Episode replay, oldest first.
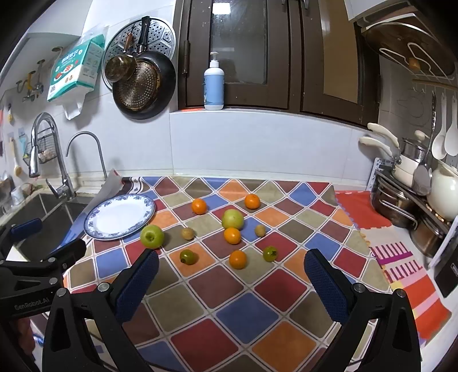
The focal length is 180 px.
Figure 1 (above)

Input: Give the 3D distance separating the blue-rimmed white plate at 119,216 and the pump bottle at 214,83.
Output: I'd say 0.464 metres.
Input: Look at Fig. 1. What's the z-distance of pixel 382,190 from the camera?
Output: 0.425 metres.
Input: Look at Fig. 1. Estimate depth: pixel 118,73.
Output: Somewhere near 0.324 metres.
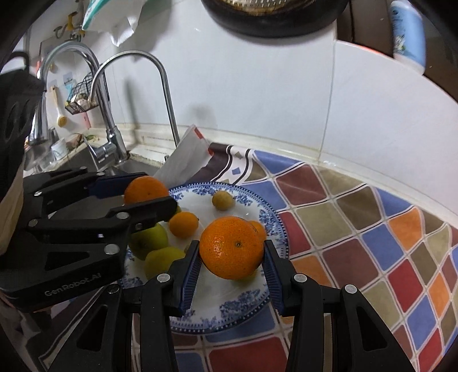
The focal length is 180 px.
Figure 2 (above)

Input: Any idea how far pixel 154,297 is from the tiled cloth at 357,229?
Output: The distance is about 0.269 metres.
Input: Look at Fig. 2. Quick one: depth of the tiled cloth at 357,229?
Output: Approximately 0.212 metres.
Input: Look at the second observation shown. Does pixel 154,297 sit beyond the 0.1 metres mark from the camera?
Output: Nope.
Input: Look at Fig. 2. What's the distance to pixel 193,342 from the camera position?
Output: Roughly 0.126 metres from the viewpoint.
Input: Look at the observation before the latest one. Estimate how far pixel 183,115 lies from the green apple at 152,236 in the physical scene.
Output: Best guess: 0.363 metres.
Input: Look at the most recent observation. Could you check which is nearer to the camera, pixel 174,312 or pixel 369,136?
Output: Pixel 174,312, I think.
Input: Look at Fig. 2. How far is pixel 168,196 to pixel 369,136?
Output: Roughly 0.281 metres.
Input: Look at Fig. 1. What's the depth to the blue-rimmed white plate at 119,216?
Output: Roughly 0.418 metres from the viewpoint.
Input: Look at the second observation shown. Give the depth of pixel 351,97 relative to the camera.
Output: Roughly 0.178 metres.
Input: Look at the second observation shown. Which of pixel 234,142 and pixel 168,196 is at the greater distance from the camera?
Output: Pixel 234,142 is further.
